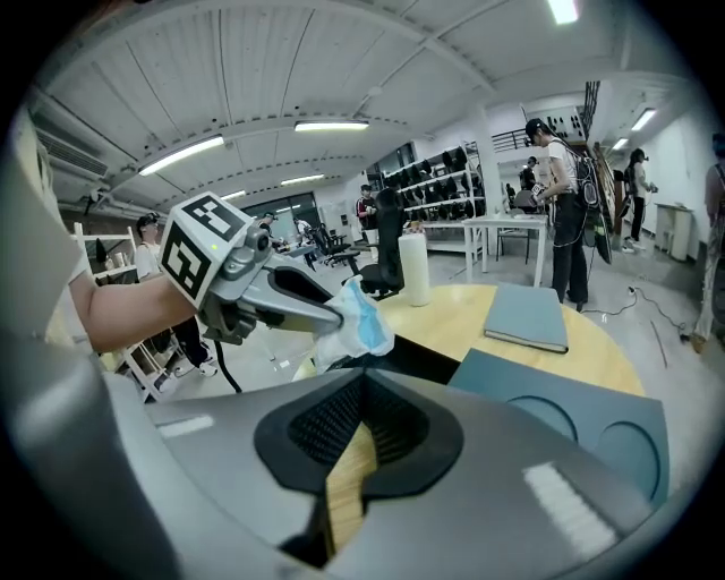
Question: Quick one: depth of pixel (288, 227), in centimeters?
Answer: about 467.5 cm

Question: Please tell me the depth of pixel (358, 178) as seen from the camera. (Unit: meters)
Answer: about 4.809 m

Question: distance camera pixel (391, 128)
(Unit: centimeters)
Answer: about 286.2 cm

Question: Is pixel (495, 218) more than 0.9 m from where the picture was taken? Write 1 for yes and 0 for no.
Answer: 1

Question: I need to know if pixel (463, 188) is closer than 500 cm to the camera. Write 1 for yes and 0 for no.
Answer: 1

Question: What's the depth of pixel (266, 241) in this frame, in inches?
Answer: about 6.6 in

